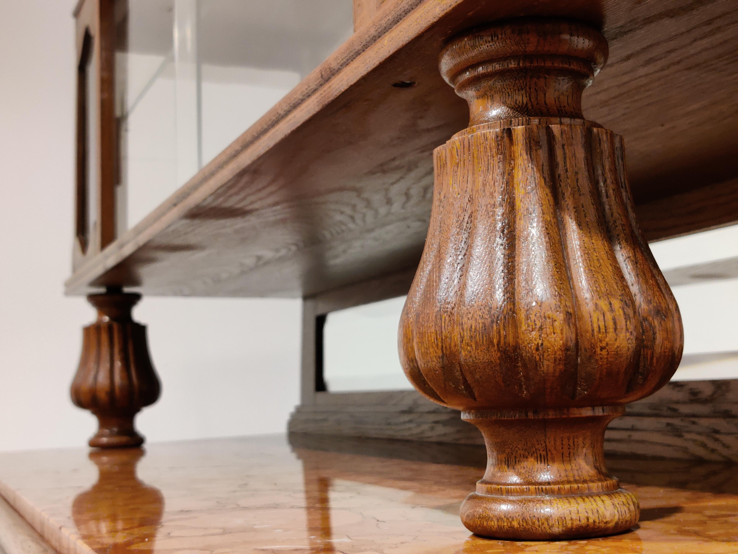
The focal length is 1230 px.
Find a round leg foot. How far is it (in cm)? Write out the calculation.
Position in the image: (551, 515)
Edges: (462, 518), (639, 513)
Size in the image = √((639 − 462)² + (518 − 513)²) = 177 px
Physical size ≈ 7.5 cm
Depth = focal length × physical size ÷ size in the image = 1230 × 7.5 ÷ 177 = 52.1 cm
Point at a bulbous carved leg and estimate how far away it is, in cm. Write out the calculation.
Position in the image: (536, 286)
Edges: (521, 24), (551, 537)
Size in the image = √((551 − 521)² + (537 − 24)²) = 514 px
Physical size ≈ 21.6 cm
Depth = focal length × physical size ÷ size in the image = 1230 × 21.6 ÷ 514 = 51.7 cm
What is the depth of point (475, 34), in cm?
52.4
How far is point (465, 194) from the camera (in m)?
0.530
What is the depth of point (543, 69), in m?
0.527
